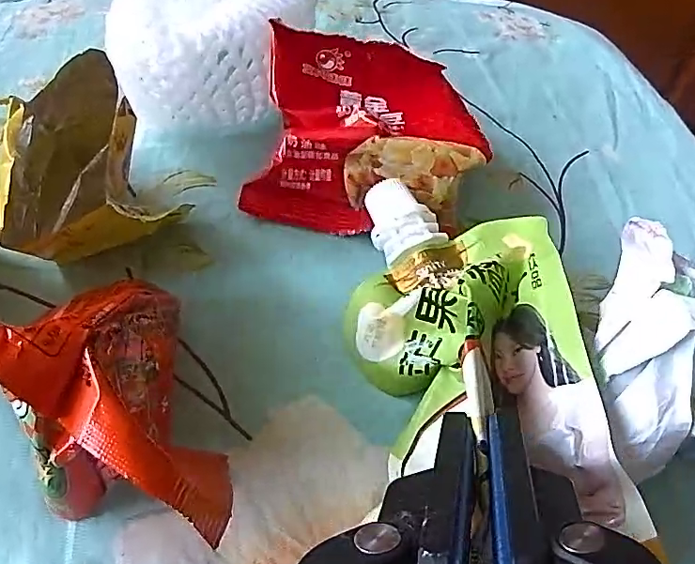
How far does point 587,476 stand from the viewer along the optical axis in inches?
4.51

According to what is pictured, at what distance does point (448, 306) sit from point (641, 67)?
2.782 ft

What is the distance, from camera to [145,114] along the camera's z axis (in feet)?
0.649

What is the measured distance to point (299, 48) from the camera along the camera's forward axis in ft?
0.617

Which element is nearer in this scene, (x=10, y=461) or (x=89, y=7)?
(x=10, y=461)

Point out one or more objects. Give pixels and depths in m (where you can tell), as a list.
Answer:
- yellow wrapper (70, 162): 0.141 m
- orange-red wrapper (108, 388): 0.102 m
- red snack bag (362, 134): 0.181 m
- white foam net (207, 50)
- green drink pouch (474, 322): 0.135 m

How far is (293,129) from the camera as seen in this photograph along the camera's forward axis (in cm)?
18.3

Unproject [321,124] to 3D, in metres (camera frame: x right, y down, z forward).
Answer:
(-0.010, -0.051, 0.185)

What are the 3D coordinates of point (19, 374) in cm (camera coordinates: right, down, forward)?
(-6.3, 1.7, 9.7)

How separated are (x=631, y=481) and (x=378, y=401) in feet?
0.240

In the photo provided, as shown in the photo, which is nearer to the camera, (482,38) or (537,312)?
(537,312)

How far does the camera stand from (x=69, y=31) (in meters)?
0.242

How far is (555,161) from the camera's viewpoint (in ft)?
0.782

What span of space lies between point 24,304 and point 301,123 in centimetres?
10.5

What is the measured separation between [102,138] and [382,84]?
10.0 centimetres

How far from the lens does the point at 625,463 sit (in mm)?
121

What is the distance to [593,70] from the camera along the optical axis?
29.4 centimetres

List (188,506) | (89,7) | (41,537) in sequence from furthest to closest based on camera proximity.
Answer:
(89,7), (41,537), (188,506)
